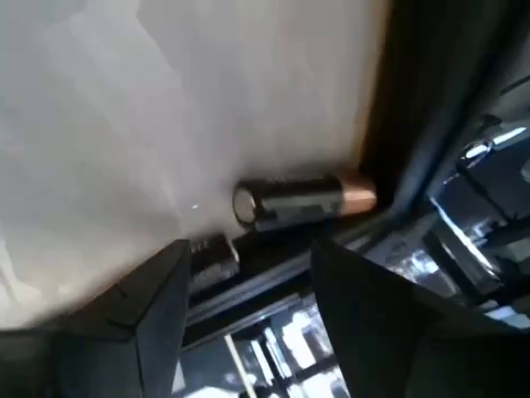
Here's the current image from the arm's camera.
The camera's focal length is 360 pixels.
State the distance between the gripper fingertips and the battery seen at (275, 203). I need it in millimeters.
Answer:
About 20 millimeters straight-line.
